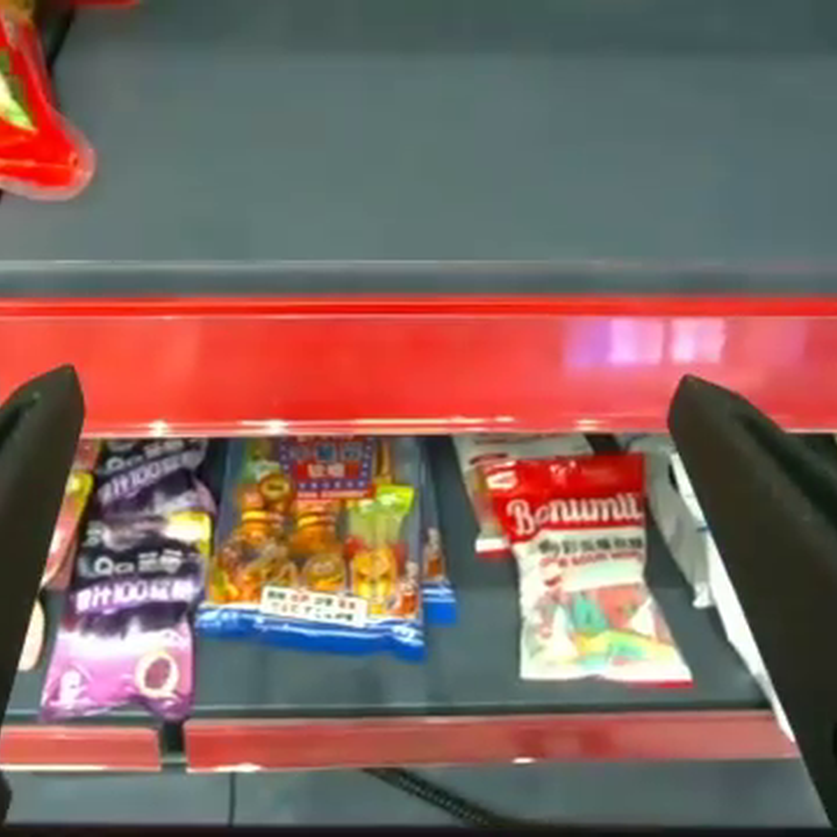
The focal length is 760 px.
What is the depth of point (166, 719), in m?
0.509
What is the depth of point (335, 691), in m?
0.517
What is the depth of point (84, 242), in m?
0.207
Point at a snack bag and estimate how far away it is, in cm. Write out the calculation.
Pixel: (566, 501)
Endpoints: (565, 459), (606, 678)
Span in the image = sqrt((606 - 565)**2 + (678 - 459)**2) = 223 px
Real span ~ 16.8 cm
Depth = focal length * real span / span in the image = 760 * 16.8 / 223 = 57.3 cm
